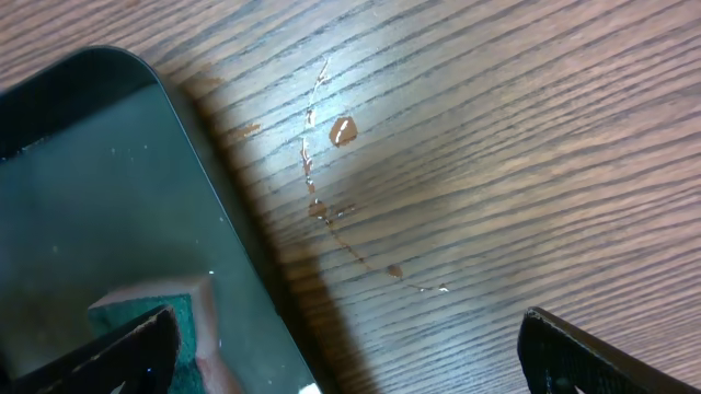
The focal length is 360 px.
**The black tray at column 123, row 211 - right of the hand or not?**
no

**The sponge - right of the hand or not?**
no

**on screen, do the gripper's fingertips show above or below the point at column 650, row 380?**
above

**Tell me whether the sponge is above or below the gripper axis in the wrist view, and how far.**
down 0.099 m

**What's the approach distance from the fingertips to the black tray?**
0.094 m

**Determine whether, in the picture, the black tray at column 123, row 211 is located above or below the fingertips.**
above

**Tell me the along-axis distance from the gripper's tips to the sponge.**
0.062 m

